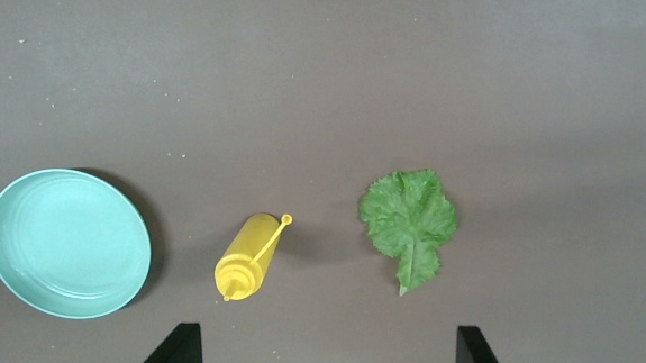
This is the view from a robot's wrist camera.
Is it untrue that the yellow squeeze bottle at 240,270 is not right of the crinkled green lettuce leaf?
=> no
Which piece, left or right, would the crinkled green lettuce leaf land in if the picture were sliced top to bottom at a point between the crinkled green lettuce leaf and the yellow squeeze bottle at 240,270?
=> right
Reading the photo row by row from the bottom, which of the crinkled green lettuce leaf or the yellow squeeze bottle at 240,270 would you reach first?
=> the yellow squeeze bottle
